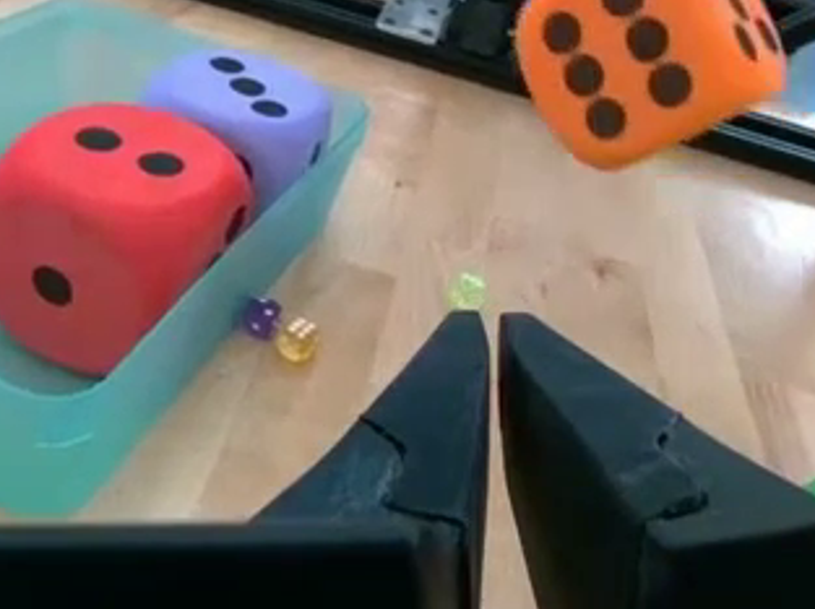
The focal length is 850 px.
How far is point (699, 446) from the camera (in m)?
0.07
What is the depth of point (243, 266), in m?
0.35
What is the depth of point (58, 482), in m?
0.27
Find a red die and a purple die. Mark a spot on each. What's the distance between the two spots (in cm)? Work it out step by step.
Red die: at (113, 199), depth ≈ 29.4 cm
Purple die: at (264, 311), depth ≈ 37.1 cm
Gap across the image ≈ 6.3 cm
Depth gap = 37.1 - 29.4 = 7.7 cm
Total distance = √(gap across the image² + depth gap²) = √(6.3² + 7.7²) = 9.9 cm
